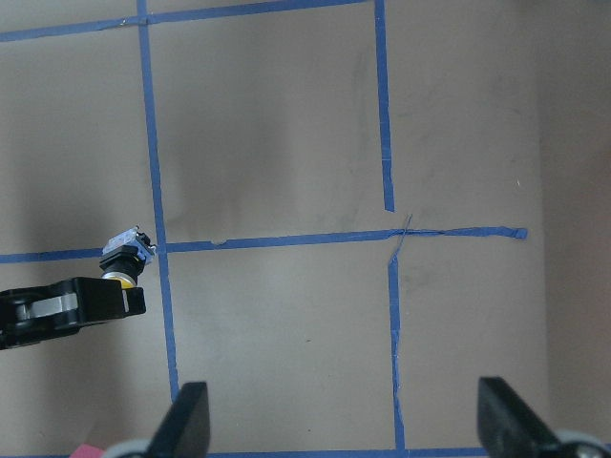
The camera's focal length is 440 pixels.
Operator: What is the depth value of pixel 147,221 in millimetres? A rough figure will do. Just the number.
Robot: 473
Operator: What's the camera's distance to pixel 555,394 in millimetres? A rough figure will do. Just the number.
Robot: 456
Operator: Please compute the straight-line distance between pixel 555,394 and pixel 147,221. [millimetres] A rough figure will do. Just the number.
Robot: 463
